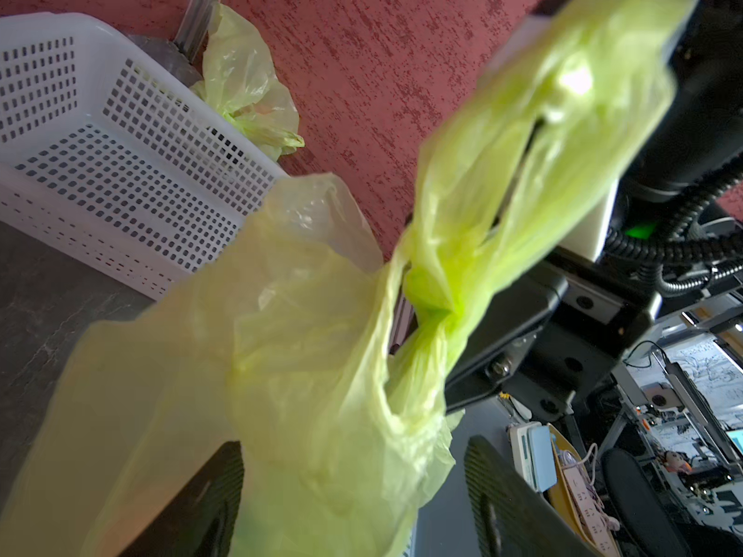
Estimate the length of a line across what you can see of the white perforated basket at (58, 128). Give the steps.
Real span ≈ 24.5 cm
Edge pixels: (4, 221), (141, 51)
Span in the image = √((141 − 4)² + (221 − 51)²) = 218 px
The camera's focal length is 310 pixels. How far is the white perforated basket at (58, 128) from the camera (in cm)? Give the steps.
Depth = focal length × real span / span in the image = 310 × 24.5 / 218 = 34.8 cm
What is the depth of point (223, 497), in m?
0.08
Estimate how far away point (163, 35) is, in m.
0.64
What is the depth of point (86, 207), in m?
0.35
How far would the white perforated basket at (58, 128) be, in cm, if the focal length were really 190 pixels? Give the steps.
Depth = focal length × real span / span in the image = 190 × 24.5 / 218 = 21.4 cm
